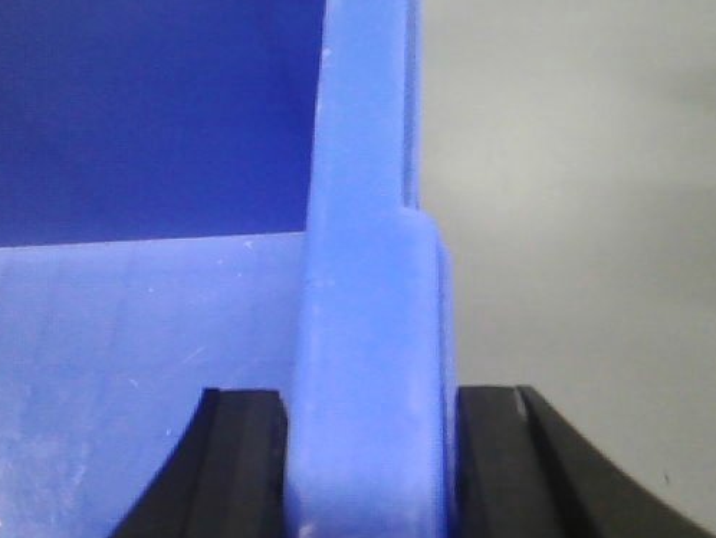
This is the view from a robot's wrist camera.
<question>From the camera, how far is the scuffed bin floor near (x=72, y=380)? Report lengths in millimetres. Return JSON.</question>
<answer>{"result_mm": 307}</answer>
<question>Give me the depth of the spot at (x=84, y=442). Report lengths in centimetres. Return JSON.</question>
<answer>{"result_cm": 29.3}</answer>
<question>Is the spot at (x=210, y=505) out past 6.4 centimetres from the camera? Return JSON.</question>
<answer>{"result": true}</answer>
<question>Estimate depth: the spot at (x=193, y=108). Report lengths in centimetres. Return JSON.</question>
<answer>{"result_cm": 25.0}</answer>
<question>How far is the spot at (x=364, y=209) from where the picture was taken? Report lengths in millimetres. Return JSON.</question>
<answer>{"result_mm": 126}</answer>
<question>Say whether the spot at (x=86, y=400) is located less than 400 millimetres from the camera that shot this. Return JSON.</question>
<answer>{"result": true}</answer>
